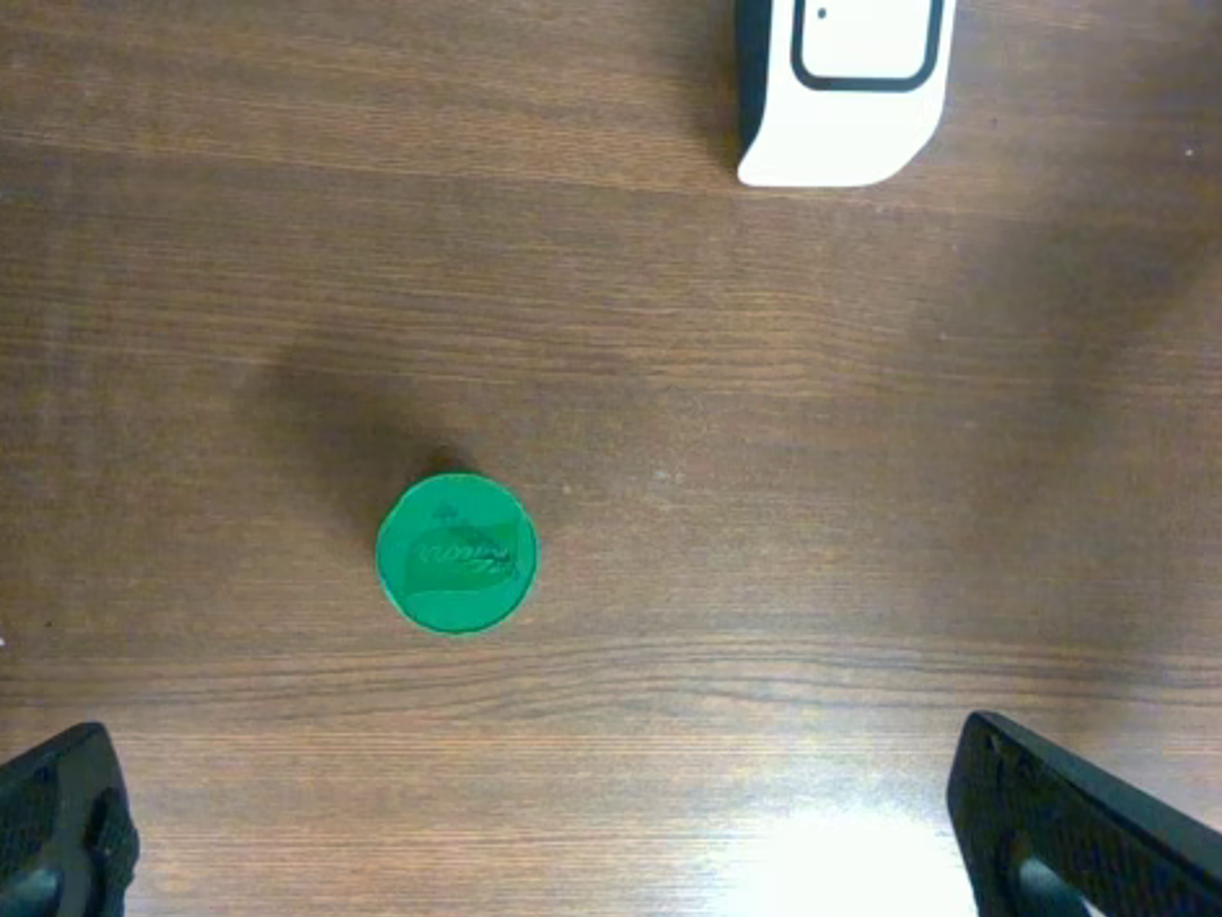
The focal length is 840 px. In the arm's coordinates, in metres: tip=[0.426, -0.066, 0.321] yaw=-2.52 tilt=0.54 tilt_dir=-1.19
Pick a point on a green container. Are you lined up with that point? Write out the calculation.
Green container: at (456, 547)
Where the gripper would land: (455, 590)
Offset right in the image ≈ 0.001 m
Offset up in the image ≈ 0.018 m
Image right, in the arm's axes = (cos(yaw), sin(yaw)) = (cos(-2.52), sin(-2.52)) = (-0.813, -0.582)
Image up, in the arm's axes = (-sin(yaw), cos(yaw)) = (0.582, -0.813)
Move = offset right * image right + offset up * image up = 0.001 * (-0.813, -0.582) + 0.018 * (0.582, -0.813) = (0.010, -0.015) m
Goal = tip + move = (0.426, -0.066) + (0.010, -0.015) = (0.436, -0.081) m
Length of the move = sqrt(0.010^2 + (-0.015)^2) = 0.018 m
Lined up (within 0.02 m)? 0.018 < 0.02, so yes
